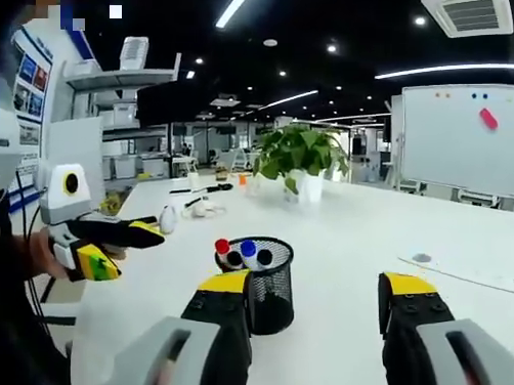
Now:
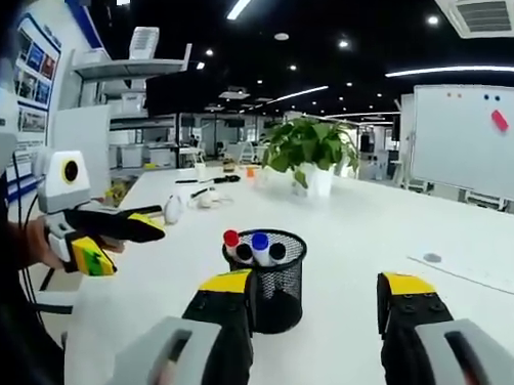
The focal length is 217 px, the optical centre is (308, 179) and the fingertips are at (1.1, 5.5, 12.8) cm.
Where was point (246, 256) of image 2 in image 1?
[236, 262]
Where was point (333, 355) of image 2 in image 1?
[325, 355]
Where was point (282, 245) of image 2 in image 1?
[269, 252]
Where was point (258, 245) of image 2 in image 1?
[247, 252]
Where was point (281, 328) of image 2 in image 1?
[274, 329]
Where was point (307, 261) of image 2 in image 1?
[295, 266]
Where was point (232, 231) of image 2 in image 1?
[223, 240]
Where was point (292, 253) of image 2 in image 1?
[279, 259]
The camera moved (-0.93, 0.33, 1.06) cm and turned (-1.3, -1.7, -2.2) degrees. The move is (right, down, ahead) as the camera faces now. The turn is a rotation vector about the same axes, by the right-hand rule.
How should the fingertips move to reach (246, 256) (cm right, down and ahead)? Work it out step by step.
Same point in image 1: (236, 262)
Lens distortion: too large to triangulate
Depth by eye ≈ 17.5 cm
Right of the camera ≈ -5.5 cm
Down from the camera ≈ 6.7 cm
Offset = (right, down, depth) - fingertips = (-5.5, 6.7, 17.5) - (1.1, 5.5, 12.8) = (-6.6, 1.2, 4.7) cm
Would the fingertips close on that exact spot? no
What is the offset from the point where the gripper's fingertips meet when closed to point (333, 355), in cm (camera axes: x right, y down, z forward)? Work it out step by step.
Same point in image 1: (325, 355)
Lens distortion: too large to triangulate
Depth by eye ≈ 16.6 cm
Right of the camera ≈ 2.5 cm
Down from the camera ≈ 18.0 cm
Offset = (right, down, depth) - fingertips = (2.5, 18.0, 16.6) - (1.1, 5.5, 12.8) = (1.4, 12.5, 3.8) cm
Would the fingertips close on that exact spot? no
